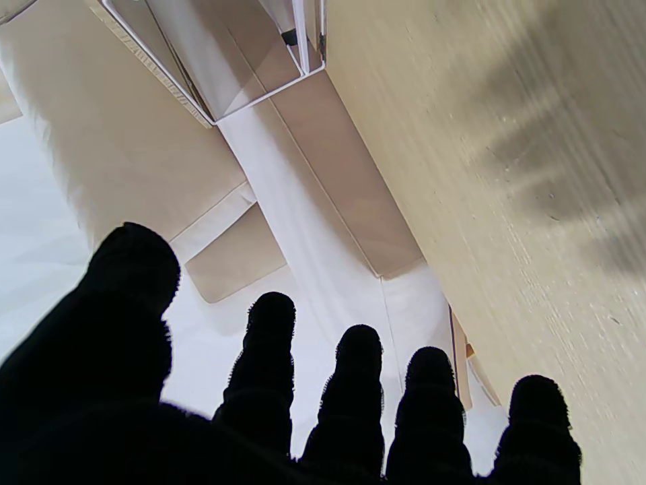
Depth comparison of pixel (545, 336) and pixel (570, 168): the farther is pixel (545, 336).
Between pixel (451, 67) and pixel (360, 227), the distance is 31.4 cm.
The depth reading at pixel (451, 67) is 18.9 cm.
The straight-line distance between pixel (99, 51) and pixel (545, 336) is 58.2 cm.
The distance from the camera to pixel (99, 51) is 47.0 cm.
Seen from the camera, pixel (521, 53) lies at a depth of 14.6 cm.
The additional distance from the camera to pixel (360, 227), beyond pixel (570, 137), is 35.3 cm.
